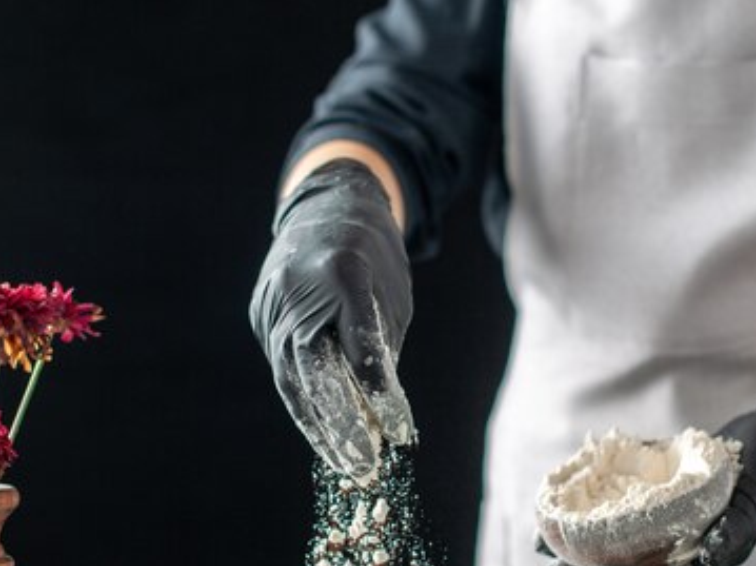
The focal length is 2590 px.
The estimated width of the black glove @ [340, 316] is 0.09 m.
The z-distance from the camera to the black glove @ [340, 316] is 1.47 m.
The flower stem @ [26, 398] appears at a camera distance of 1.42 m.
